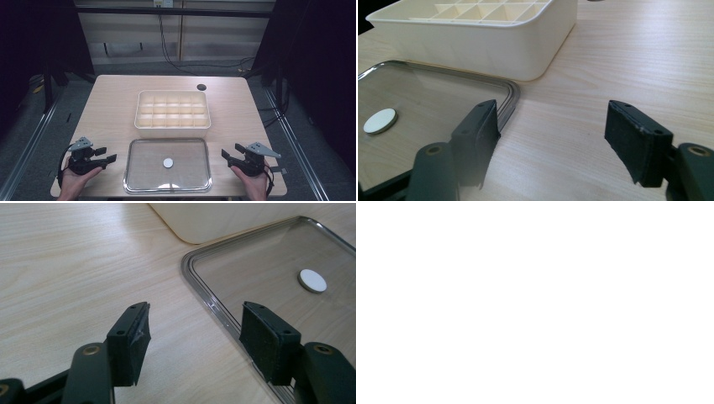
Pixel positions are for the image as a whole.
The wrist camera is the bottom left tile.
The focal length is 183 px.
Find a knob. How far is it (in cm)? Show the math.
Pixel: (312, 281)
Opposite edges: (300, 270), (322, 292)
Apparent size = √((322 - 300)² + (292 - 270)²) = 31 px
Actual size ≈ 3.7 cm
Distance = focal length · actual size / apparent size = 183 · 3.7 / 31 = 21.8 cm
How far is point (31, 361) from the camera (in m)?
0.127
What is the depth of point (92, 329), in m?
0.147
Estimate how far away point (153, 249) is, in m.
0.209
